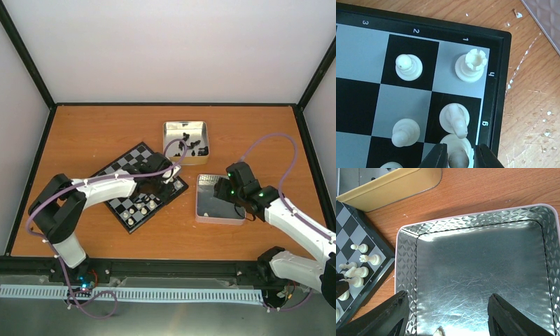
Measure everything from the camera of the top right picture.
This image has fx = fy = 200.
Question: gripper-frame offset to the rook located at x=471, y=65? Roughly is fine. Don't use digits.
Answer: Right: zero centimetres / up: four centimetres / forward: two centimetres.

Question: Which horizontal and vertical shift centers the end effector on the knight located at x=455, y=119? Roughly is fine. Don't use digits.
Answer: Left: zero centimetres / up: two centimetres.

